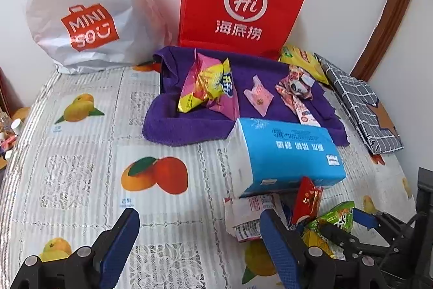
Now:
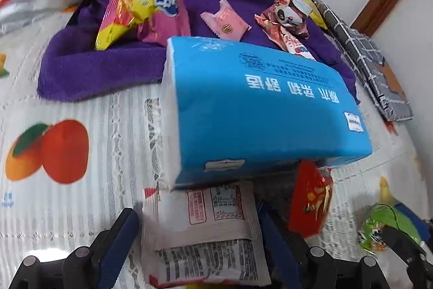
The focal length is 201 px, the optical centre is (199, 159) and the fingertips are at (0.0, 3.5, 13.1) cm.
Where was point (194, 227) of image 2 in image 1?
[253, 213]
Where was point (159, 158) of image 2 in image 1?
[228, 182]
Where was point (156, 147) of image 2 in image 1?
[227, 176]
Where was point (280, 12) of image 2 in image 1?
[293, 85]
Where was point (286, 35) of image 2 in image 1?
[296, 102]
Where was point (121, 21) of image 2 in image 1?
[198, 95]
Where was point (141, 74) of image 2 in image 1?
[217, 135]
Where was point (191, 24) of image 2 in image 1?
[238, 99]
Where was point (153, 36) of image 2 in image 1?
[217, 107]
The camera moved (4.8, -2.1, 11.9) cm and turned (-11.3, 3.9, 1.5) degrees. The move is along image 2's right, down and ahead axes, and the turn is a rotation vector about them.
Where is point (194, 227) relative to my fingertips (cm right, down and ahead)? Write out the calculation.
In image 1: (253, 213)
Lens distortion: small
Without the rotation = (253, 213) rotated by (11.3, -3.9, -1.5) degrees = (238, 170)
Disparity in y = 170 - 227 = -57 px
Pixels from centre = 170 - 159 = 11 px
Depth = (focal length × move down - pixels from centre × move ahead) / disparity = (201 × (-2.1) - 11 × 11.9) / (-57) = (-422.1 - 130.9) / (-57) = -553 / (-57) = 9.7 cm
Right of the camera ≈ -0.2 cm
Down from the camera ≈ 3.5 cm
From the fingertips = (right, down, depth) - fingertips = (-0.2, 3.5, 9.7) - (0.0, 3.5, 13.1) = (-0.2, 0.0, -3.4) cm
Between the fingers? maybe
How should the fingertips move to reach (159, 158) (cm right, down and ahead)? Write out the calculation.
In image 1: (228, 182)
Lens distortion: small
Without the rotation = (228, 182) rotated by (11.3, -3.9, -1.5) degrees = (214, 142)
Disparity in x = 214 - 159 = 55 px
Pixels from centre = 214 - 199 = 15 px
Depth = (focal length × move right - pixels from centre × move ahead) / disparity = (201 × 4.8 - 15 × 11.9) / 55 = (964.8 - 178.5) / 55 = 786.3 / 55 = 14.3 cm
Right of the camera = (x - centre x) × depth / focal length = (159 - 199) × 14.3 / 201 = -2.8 cm
Down from the camera = (y - centre y) × depth / focal length = (158 - 159) × 14.3 / 201 = -0.1 cm
From the fingertips = (right, down, depth) - fingertips = (-2.8, -0.1, 14.3) - (0.0, 3.5, 13.1) = (-2.8, -3.6, 1.2) cm
Between the fingers? no
